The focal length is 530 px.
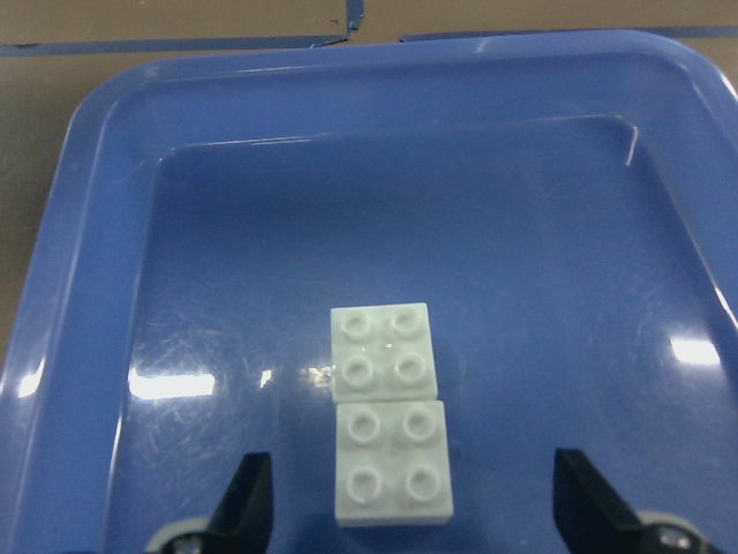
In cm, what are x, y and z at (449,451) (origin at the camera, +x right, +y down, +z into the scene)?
(2.4, 5.7, 17.1)

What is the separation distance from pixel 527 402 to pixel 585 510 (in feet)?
0.18

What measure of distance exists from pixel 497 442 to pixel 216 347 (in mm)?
102

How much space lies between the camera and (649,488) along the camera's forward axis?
164 millimetres

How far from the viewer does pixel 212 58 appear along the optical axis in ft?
0.74

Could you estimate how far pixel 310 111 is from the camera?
237 mm

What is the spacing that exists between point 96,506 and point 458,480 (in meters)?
0.11

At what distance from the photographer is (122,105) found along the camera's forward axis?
0.22m

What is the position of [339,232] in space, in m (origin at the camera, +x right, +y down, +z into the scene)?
(-0.015, -0.017, 0.217)

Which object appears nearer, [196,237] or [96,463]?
[96,463]

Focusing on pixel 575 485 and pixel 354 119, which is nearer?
pixel 575 485

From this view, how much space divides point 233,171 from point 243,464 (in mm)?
137

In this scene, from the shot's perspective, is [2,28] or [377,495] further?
[2,28]

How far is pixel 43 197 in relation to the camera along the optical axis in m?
0.23

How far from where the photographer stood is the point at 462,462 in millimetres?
170

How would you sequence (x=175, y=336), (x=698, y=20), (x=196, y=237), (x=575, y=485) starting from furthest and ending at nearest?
(x=698, y=20)
(x=196, y=237)
(x=175, y=336)
(x=575, y=485)

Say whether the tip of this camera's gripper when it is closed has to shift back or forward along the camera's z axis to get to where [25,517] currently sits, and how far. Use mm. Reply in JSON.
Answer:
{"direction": "back", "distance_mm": 20}

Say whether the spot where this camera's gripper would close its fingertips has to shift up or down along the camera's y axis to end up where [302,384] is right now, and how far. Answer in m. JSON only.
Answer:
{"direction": "up", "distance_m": 0.022}

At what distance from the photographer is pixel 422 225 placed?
0.716ft

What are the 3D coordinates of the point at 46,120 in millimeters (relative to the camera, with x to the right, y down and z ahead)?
(-158, -73, 255)

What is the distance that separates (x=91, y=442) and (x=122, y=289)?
5.8 centimetres

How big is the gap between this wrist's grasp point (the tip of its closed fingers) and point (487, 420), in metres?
0.03

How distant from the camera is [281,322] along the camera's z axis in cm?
19.6

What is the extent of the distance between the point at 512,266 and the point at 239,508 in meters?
0.13

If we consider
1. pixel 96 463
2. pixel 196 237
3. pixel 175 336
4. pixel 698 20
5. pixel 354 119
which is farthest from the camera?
pixel 698 20

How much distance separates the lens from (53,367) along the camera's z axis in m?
0.16

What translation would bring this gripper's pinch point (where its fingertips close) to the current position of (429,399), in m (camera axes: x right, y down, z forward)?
(0.005, -0.022, 0.000)
